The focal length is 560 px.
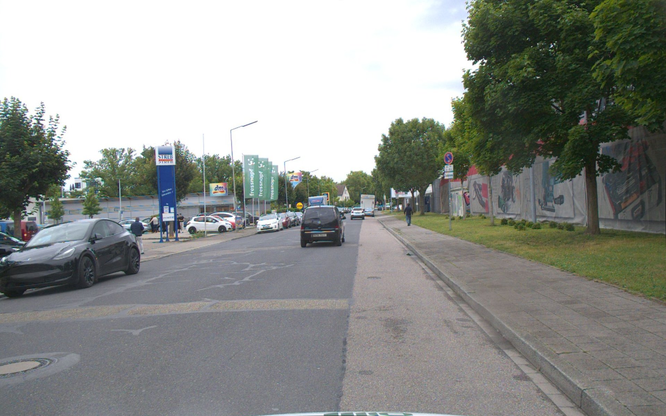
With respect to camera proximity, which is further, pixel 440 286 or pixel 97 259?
pixel 97 259

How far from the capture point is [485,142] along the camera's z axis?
1811 centimetres

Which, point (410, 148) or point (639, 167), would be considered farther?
point (410, 148)

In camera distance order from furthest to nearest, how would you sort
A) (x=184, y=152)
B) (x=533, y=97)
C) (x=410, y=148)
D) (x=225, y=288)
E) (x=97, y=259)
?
(x=410, y=148) → (x=184, y=152) → (x=533, y=97) → (x=97, y=259) → (x=225, y=288)

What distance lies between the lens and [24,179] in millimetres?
22480

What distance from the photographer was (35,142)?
2404cm

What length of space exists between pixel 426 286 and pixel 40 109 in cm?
2074

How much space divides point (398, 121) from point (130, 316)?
183 feet

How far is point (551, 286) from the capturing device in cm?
916

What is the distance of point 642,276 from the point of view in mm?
9021

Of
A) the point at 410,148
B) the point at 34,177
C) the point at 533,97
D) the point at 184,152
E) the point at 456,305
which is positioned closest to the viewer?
the point at 456,305

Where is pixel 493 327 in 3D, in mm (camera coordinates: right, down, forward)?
(2020, 1527, 7322)

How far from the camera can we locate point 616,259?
36.7 feet

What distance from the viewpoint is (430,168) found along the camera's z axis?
59.5 m

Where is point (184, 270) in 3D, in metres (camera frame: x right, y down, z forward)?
(-4.31, 1.77, 15.66)

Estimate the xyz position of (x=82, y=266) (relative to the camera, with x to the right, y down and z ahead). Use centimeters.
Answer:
(-585, 134, 1280)

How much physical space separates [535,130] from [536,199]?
48.2 ft

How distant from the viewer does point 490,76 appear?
17232 millimetres

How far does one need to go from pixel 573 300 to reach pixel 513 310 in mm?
949

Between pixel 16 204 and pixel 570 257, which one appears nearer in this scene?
pixel 570 257

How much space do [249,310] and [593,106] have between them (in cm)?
1050

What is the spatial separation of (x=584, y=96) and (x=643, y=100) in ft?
18.6

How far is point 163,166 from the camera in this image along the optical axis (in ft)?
123
